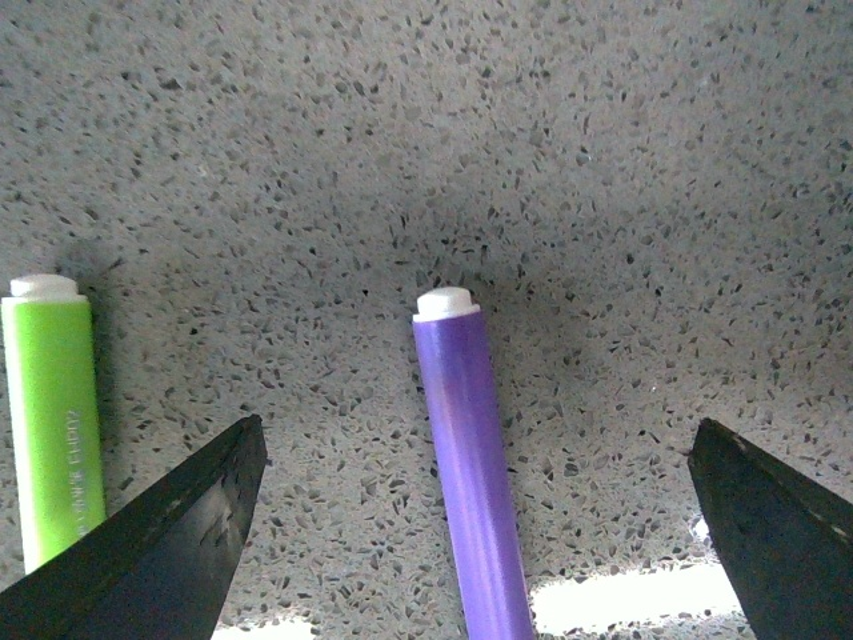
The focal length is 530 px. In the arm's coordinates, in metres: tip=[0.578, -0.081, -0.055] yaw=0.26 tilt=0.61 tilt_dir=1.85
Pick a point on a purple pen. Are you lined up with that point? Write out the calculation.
Purple pen: at (468, 468)
Going straight down, the gripper lands at: (464, 430)
Error right in the picture ≈ 0.002 m
Error up in the picture ≈ -0.009 m
Picture right, in the arm's axes = (cos(yaw), sin(yaw)) = (cos(0.26), sin(0.26)) = (0.966, 0.257)
Picture up, in the arm's axes = (-sin(yaw), cos(yaw)) = (-0.257, 0.966)
Move = error right × picture right + error up × picture up = 0.002 × (0.966, 0.257) + (-0.009) × (-0.257, 0.966) = (0.004, -0.008) m
New position = tip + move = (0.578, -0.081) + (0.004, -0.008) = (0.582, -0.089) m
Length of the move = √(0.004² + (-0.008)²) = 0.009 m
Lined up (within 0.02 m)? 0.009 < 0.02, so yes
